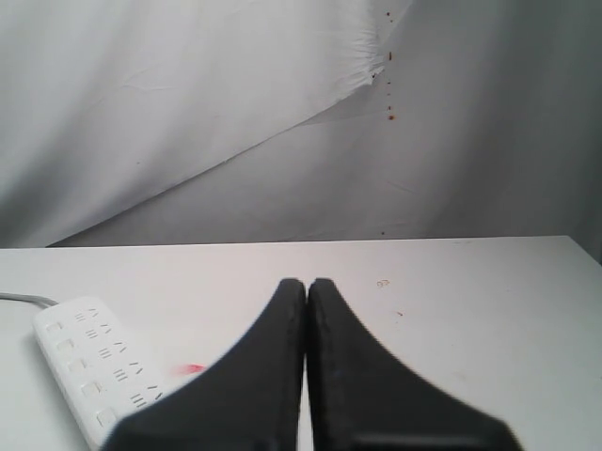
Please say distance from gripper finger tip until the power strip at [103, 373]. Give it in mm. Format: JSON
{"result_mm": 359}
